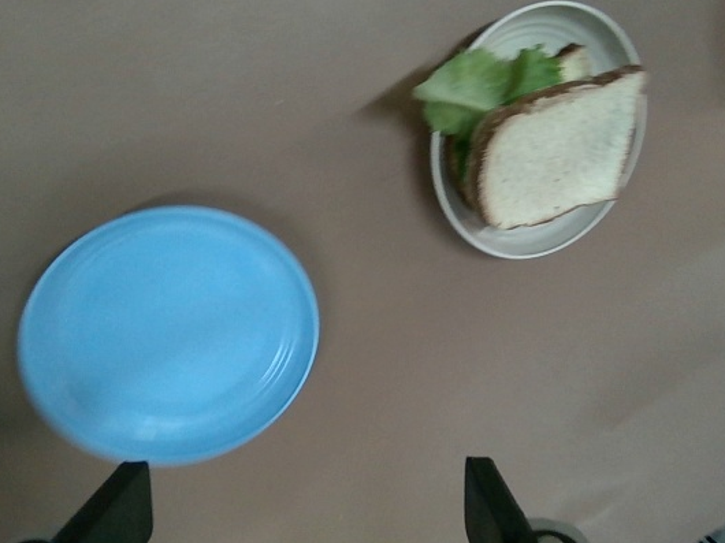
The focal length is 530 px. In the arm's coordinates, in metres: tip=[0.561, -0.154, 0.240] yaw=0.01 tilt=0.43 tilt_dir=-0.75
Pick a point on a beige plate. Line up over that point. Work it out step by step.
Beige plate: pixel (505, 242)
Going straight down, the gripper lands at: (223, 241)
Error right in the picture ≈ 0.235 m
Error up in the picture ≈ -0.032 m
Picture right, in the arm's axes = (cos(yaw), sin(yaw)) = (cos(0.01), sin(0.01)) = (1.000, 0.010)
Picture up, in the arm's axes = (-sin(yaw), cos(yaw)) = (-0.010, 1.000)
Move = error right × picture right + error up × picture up = 0.235 × (1.000, 0.010) + (-0.032) × (-0.010, 1.000) = (0.235, -0.030) m
Goal = tip + move = (0.561, -0.154) + (0.235, -0.030) = (0.796, -0.184) m
Distance to move = √(0.235² + (-0.030)²) = 0.237 m
Lined up before moving (within 0.02 m)? 0.237 ≥ 0.02, so no
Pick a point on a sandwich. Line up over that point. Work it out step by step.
Sandwich: pixel (560, 147)
Going straight down, the gripper lands at: (223, 241)
Error right in the picture ≈ 0.245 m
Error up in the picture ≈ 0.055 m
Picture right, in the arm's axes = (cos(yaw), sin(yaw)) = (cos(0.01), sin(0.01)) = (1.000, 0.010)
Picture up, in the arm's axes = (-sin(yaw), cos(yaw)) = (-0.010, 1.000)
Move = error right × picture right + error up × picture up = 0.245 × (1.000, 0.010) + 0.055 × (-0.010, 1.000) = (0.244, 0.057) m
Goal = tip + move = (0.561, -0.154) + (0.244, 0.057) = (0.805, -0.097) m
Distance to move = √(0.244² + 0.057²) = 0.251 m
Lined up before moving (within 0.02 m)? 0.251 ≥ 0.02, so no
